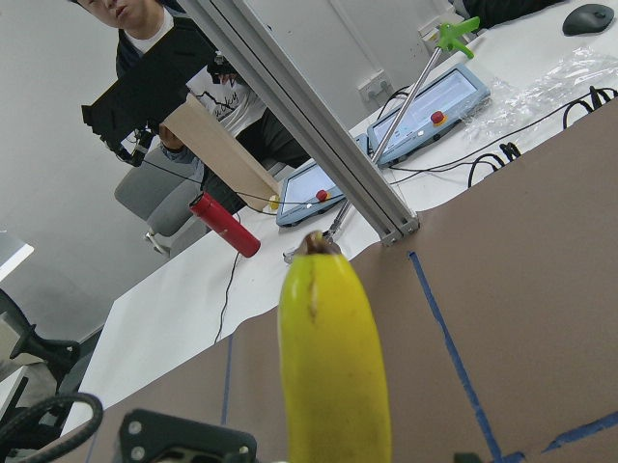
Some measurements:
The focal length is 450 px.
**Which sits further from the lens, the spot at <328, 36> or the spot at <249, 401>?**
The spot at <328, 36>

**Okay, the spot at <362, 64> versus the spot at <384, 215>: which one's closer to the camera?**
The spot at <384, 215>

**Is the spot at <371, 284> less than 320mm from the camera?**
Nope

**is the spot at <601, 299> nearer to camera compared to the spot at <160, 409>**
Yep

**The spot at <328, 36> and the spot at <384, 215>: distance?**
Roughly 1958mm

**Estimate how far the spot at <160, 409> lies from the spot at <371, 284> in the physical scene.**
Roughly 497mm

